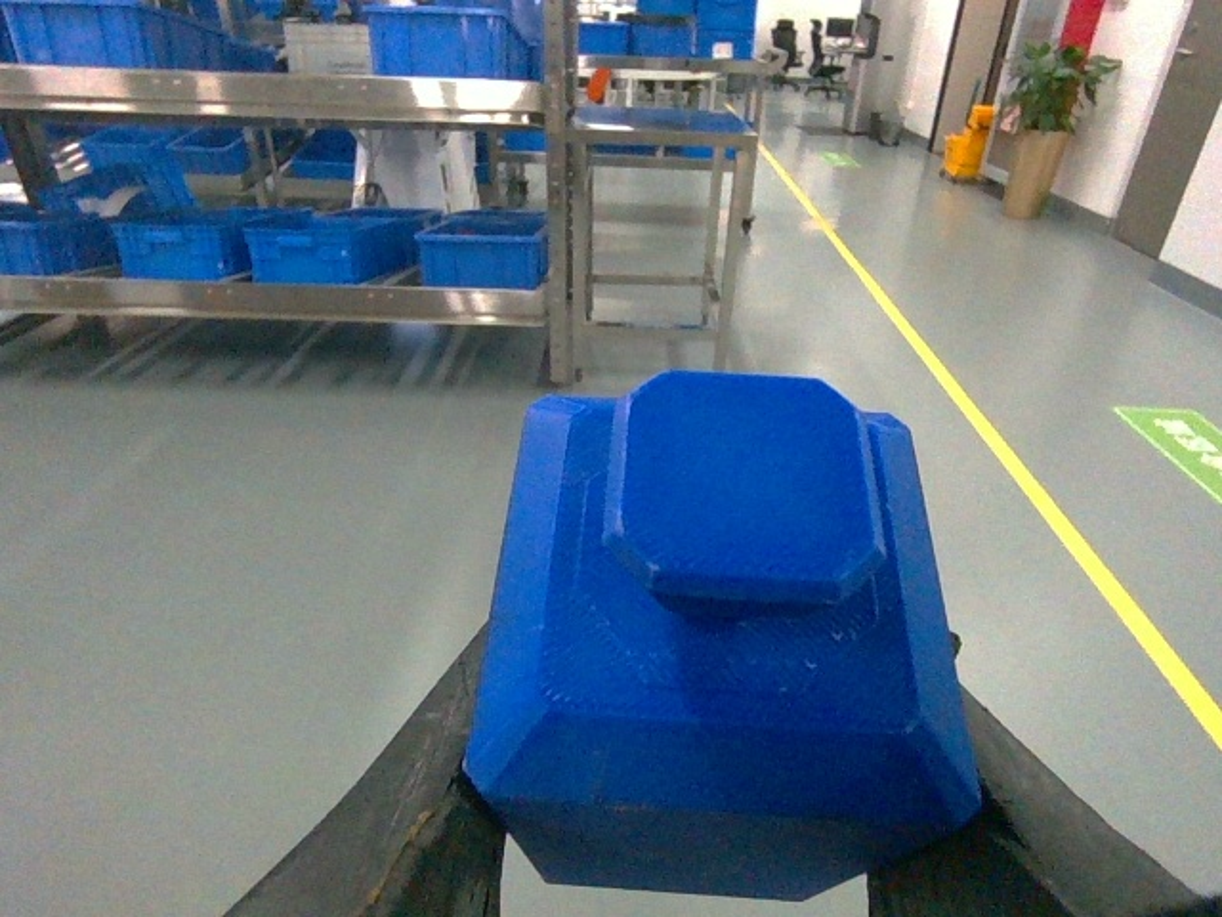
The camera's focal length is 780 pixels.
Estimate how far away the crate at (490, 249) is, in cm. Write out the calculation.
Physical span ≈ 35.1 cm
Opposite edges: (421, 249), (547, 249)
Apparent span = 547 − 421 = 126 px
Depth = focal length × physical span ÷ apparent span = 780 × 35.1 ÷ 126 = 217.3 cm
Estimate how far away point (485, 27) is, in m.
1.851
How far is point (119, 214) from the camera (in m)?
2.449
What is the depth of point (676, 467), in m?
0.064
